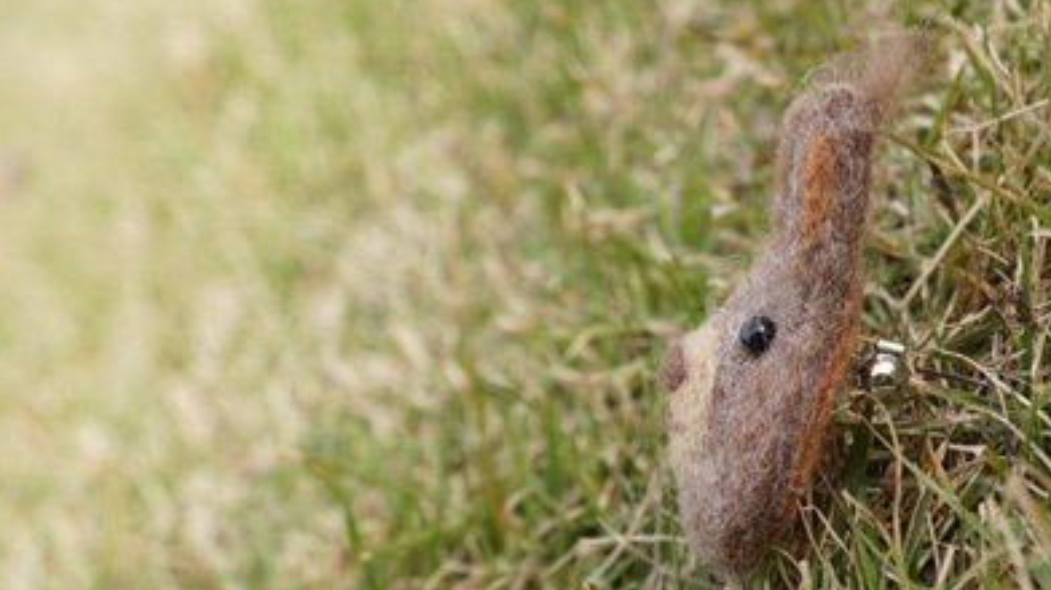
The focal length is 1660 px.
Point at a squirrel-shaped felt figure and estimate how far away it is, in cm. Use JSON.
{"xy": [778, 325], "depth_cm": 17.3}
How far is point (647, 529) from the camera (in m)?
0.205
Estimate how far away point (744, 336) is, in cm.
17.4
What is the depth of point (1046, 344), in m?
0.178
